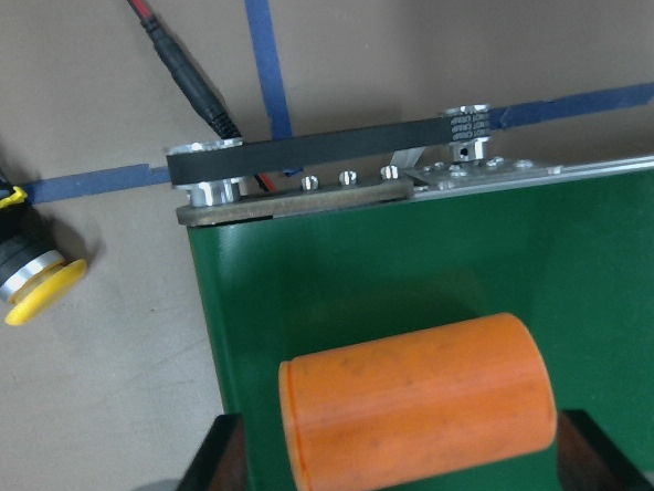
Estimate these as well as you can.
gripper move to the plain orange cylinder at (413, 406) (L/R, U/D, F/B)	right 5 millimetres, up 8 millimetres, back 6 millimetres
